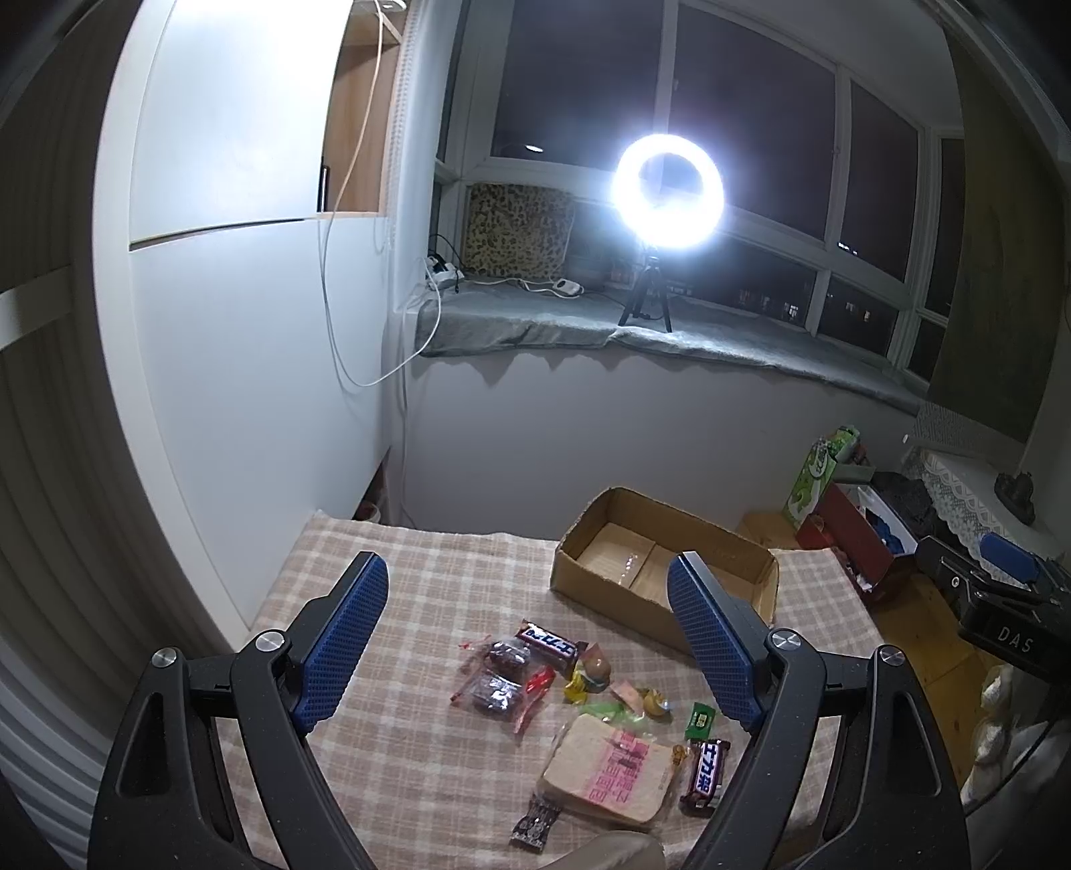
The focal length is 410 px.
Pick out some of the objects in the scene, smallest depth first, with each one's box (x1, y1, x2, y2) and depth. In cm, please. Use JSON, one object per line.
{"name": "packaged bread slice", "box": [540, 714, 675, 826], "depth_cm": 25.1}
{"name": "small green packet", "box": [685, 703, 716, 741], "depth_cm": 31.2}
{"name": "dark snack in plastic wrapper", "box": [469, 671, 524, 717], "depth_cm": 31.5}
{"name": "yellow wrapped candy", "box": [564, 665, 588, 703], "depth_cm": 34.1}
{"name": "dark snack in plastic wrapper", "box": [485, 638, 531, 683], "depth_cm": 34.5}
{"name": "dark snack in plastic wrapper", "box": [515, 620, 580, 677], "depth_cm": 36.9}
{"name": "cardboard box", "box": [551, 488, 778, 654], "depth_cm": 50.8}
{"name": "white ring light", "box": [611, 134, 724, 248], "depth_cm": 78.4}
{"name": "white power strip", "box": [553, 278, 584, 297], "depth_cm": 115.6}

